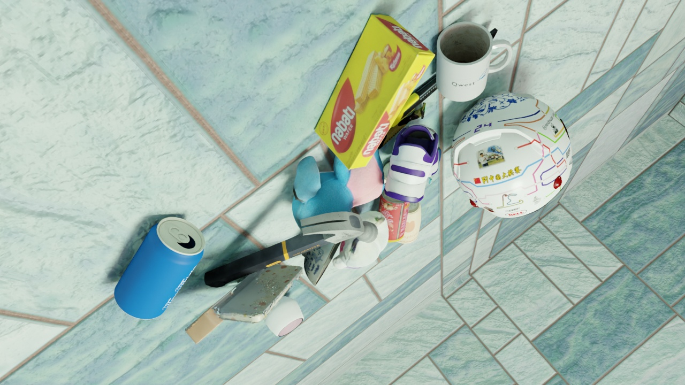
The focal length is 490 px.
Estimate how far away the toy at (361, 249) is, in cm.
106.6
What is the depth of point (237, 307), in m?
0.846
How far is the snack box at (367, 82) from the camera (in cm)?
68.3
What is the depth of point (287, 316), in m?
1.166
